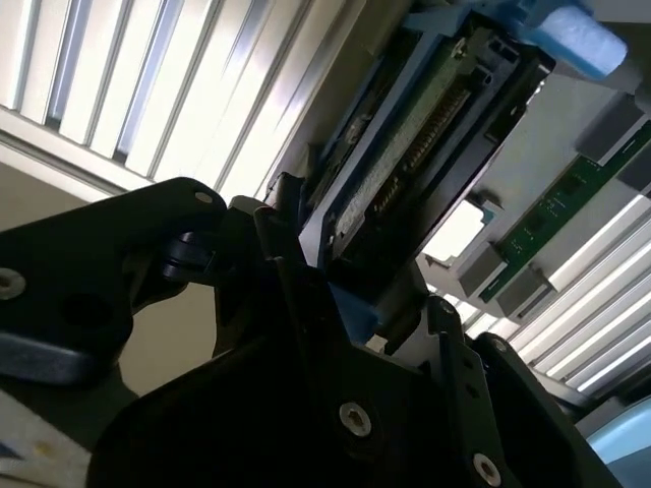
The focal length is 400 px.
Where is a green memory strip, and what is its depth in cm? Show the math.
Location: (584, 178)
Edges: (546, 191), (572, 217)
Size in the image = √((572 - 546)² + (217 - 191)²) = 37 px
Actual size ≈ 2.2 cm
Distance = focal length × actual size / size in the image = 400 × 2.2 / 37 = 23.8 cm
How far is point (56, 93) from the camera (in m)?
0.232
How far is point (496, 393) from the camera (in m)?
0.101
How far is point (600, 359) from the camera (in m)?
0.334
